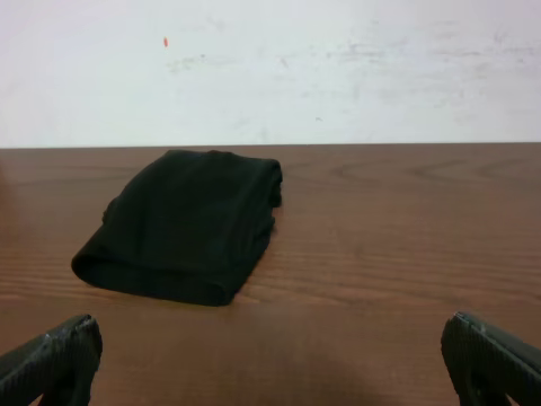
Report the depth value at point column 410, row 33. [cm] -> Measured from the camera, point column 410, row 33 is 51.1 centimetres away.
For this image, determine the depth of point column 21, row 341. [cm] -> Point column 21, row 341 sits 29.6 centimetres from the camera.
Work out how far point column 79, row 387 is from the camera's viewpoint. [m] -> The distance from the camera to point column 79, row 387 is 0.085 metres.
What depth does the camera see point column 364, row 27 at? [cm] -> Measured from the camera, point column 364, row 27 is 51.1 centimetres away.
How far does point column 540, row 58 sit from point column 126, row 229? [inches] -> The straight-line distance between point column 126, row 229 and point column 540, row 58 is 23.5 inches.
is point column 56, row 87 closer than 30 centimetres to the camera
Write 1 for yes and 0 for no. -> 0
